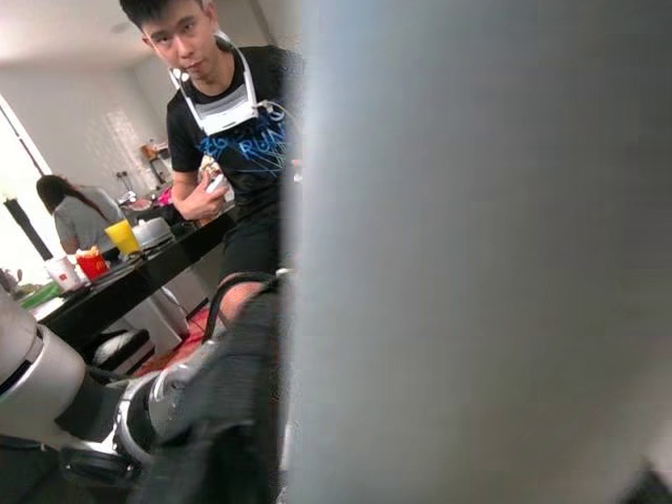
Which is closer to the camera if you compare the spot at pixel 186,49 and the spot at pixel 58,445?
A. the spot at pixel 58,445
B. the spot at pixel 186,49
A
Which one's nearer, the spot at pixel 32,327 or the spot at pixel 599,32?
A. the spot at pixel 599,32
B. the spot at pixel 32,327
A
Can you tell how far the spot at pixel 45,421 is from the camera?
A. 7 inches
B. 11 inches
B
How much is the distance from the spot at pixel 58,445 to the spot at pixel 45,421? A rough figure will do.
1 inch.
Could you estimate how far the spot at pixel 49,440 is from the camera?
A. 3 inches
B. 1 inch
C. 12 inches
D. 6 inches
C
